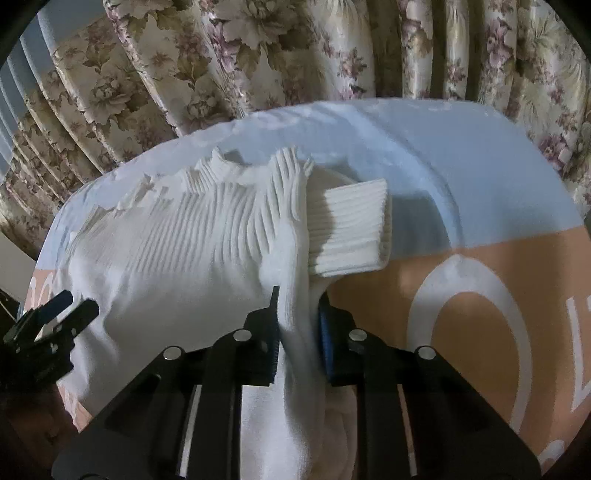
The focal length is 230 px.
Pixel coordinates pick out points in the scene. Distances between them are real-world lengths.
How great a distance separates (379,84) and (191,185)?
1.387ft

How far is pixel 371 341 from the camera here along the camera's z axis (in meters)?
0.073

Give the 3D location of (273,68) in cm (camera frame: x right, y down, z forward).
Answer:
(-4.6, -33.7, 36.8)

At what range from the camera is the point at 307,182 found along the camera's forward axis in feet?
0.480

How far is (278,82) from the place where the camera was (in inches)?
15.75

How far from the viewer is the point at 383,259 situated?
0.349 ft

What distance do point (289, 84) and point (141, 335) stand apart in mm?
521

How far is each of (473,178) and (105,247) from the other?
388 mm

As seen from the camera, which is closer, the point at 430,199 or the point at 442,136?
the point at 430,199

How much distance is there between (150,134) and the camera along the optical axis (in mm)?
533

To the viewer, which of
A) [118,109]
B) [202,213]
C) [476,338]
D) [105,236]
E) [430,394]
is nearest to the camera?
[430,394]

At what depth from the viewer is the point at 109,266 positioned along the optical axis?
0.567 feet

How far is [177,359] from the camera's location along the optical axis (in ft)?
0.199

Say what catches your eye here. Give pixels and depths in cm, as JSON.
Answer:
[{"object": "curtain", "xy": [259, 55], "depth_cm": 32.2}, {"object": "white sweater", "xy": [177, 258], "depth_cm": 16.3}]

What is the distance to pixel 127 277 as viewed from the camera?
161 millimetres

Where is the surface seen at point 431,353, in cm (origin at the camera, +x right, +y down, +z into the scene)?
(4.8, 4.2, 6.3)

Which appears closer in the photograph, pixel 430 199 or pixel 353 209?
pixel 353 209

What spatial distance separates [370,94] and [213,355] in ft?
1.540
